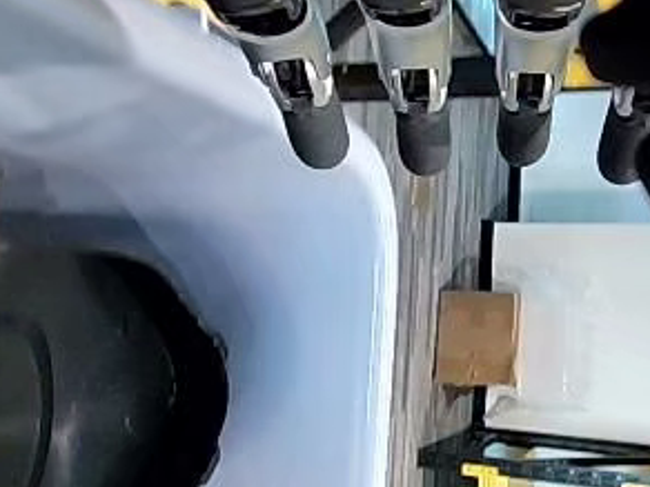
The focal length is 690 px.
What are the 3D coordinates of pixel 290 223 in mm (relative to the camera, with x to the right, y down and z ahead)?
(-12, -7, 272)

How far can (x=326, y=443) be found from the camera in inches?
10.49

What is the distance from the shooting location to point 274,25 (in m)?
0.12

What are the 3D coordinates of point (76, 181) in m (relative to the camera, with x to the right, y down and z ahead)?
(-0.074, -0.018, 0.236)

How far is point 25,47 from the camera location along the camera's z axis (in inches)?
6.65

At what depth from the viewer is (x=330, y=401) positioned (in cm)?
26.8

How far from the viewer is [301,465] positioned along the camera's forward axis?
0.27m

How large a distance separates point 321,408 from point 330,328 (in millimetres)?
31

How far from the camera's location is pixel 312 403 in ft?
0.89

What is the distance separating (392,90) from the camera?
0.523 ft

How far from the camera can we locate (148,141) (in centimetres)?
22.0

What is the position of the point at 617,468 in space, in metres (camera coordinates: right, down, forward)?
(0.585, 0.452, 1.294)

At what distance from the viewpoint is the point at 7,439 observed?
0.22 m
